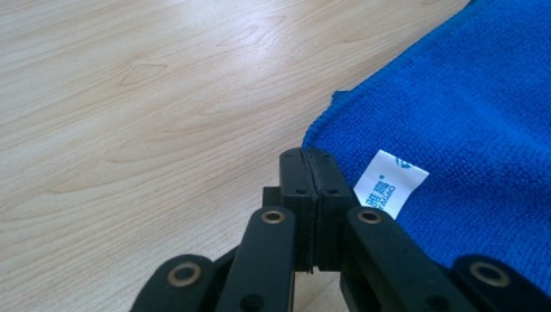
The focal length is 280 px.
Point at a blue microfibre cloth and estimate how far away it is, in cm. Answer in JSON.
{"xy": [450, 108], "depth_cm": 16.4}
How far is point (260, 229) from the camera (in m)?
0.068
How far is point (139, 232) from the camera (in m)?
0.127
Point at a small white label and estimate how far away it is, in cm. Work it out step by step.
Position in the image: (391, 178)
Opposite edges: (365, 169), (407, 197)
Span in pixels = √((407 − 365)² + (197 − 169)²) = 50 px
Physical span ≈ 2.1 cm
Distance = focal length × physical span / span in pixels = 280 × 2.1 / 50 = 11.8 cm
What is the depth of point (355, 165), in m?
0.128
